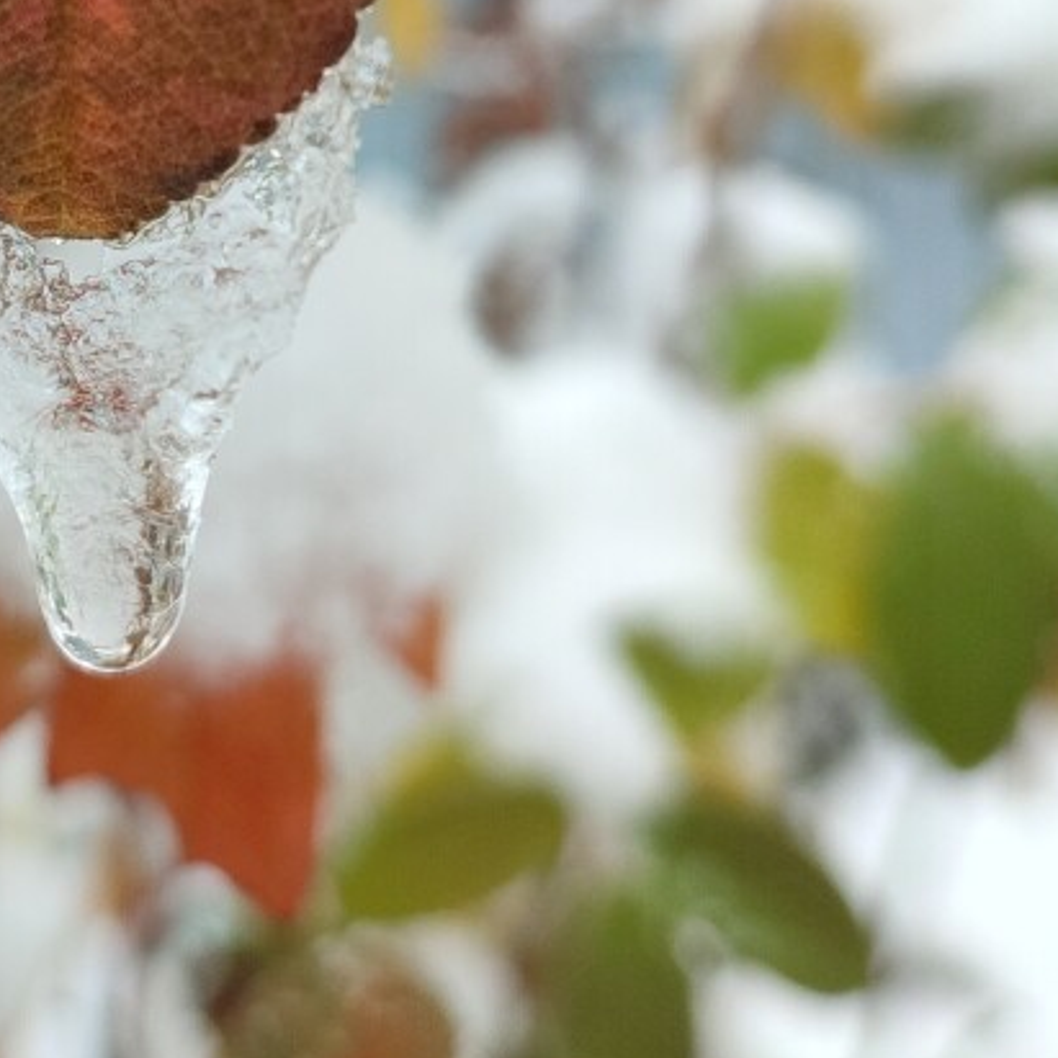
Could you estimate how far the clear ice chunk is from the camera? about 143 mm
